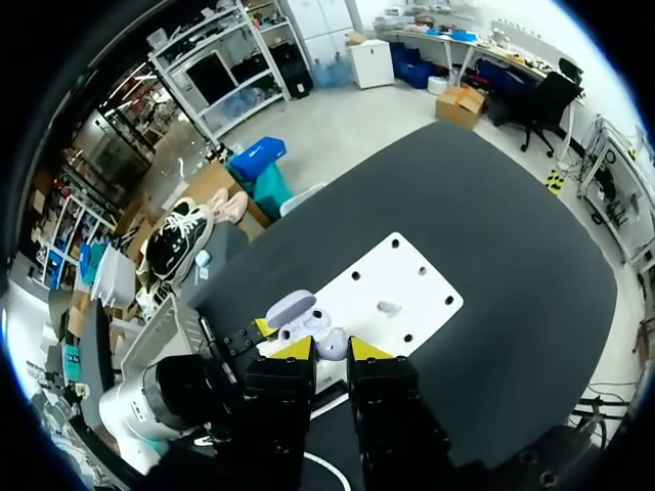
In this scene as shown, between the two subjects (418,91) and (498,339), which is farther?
(418,91)

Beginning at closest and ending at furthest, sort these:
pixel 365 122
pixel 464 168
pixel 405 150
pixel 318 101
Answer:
pixel 464 168, pixel 405 150, pixel 365 122, pixel 318 101

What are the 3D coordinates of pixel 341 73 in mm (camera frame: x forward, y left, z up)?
(2065, -120, 2406)

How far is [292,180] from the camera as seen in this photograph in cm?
159.4

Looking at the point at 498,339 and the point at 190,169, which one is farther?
the point at 190,169

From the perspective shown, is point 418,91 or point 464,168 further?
point 418,91

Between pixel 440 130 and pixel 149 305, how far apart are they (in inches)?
46.97

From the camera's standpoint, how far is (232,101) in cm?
209.8

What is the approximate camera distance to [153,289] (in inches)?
24.08

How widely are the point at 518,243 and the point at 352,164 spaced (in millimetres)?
1423

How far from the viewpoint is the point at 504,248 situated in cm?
28.4

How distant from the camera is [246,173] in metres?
1.147

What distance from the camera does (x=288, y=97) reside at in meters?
2.352

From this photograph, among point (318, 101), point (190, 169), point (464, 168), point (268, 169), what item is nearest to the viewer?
point (464, 168)

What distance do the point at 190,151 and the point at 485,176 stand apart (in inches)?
148.85

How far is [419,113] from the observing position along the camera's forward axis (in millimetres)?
1613

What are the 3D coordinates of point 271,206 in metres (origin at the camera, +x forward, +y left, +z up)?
(1.193, 0.349, 0.294)

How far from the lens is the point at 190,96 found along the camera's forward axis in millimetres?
1687

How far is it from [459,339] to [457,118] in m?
1.946

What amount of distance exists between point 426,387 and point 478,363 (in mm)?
85

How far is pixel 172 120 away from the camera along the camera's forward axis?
3.273 m

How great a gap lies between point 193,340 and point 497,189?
0.651 metres

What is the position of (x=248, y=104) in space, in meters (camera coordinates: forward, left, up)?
(2.216, 1.129, 2.047)
